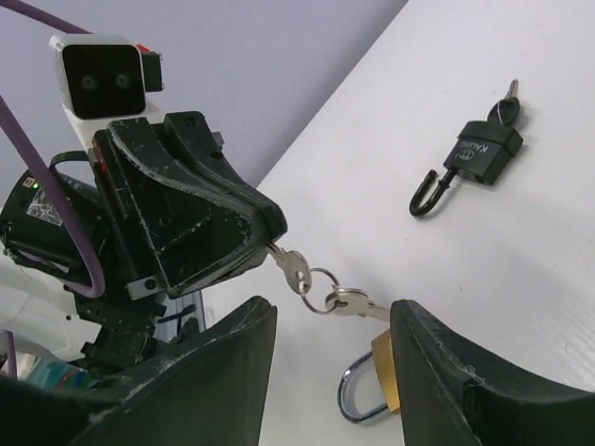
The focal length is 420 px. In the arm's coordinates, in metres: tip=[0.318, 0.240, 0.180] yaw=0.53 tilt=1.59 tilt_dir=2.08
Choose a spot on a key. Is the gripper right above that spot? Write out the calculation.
Key: at (289, 269)
Where the gripper would land: (534, 430)
Offset right in the image ≈ -0.022 m
Offset up in the image ≈ 0.027 m
Image right, in the arm's axes = (cos(yaw), sin(yaw)) = (cos(0.53), sin(0.53)) = (0.863, 0.506)
Image up, in the arm's axes = (-sin(yaw), cos(yaw)) = (-0.506, 0.863)
Move = offset right × image right + offset up × image up = -0.022 × (0.863, 0.506) + 0.027 × (-0.506, 0.863) = (-0.033, 0.012) m
Target = tip + move = (0.318, 0.240) + (-0.033, 0.012) = (0.285, 0.252) m
Distance to move = √((-0.033)² + 0.012²) = 0.035 m
Lined up (within 0.02 m)? 0.035 ≥ 0.02, so no
